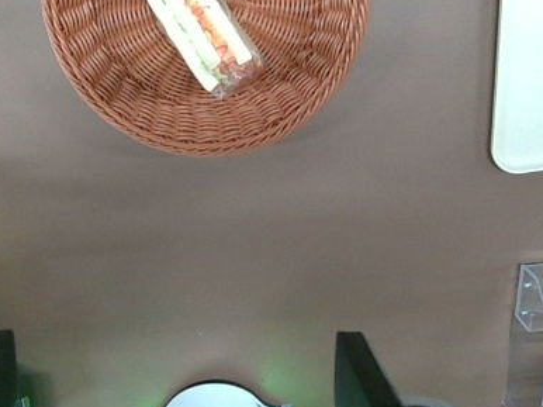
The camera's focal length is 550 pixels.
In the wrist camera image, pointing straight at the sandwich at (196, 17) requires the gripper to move up.
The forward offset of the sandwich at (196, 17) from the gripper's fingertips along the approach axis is 12 inches.
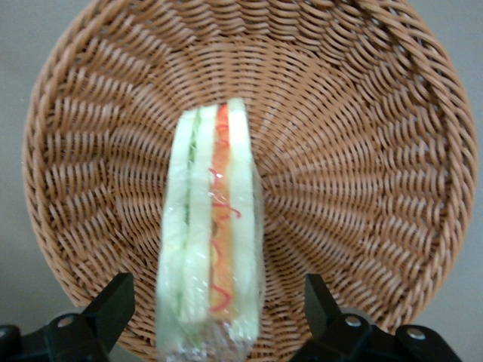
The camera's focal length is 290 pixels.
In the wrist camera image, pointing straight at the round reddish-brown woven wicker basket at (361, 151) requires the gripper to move up.
